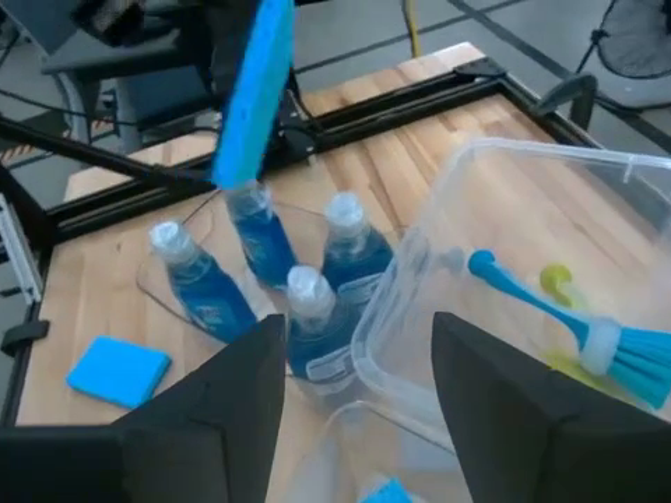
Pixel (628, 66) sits seventy-five inches from the camera.
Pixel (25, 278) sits twenty-four inches from the camera.
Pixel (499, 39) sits one hundred inches from the camera.
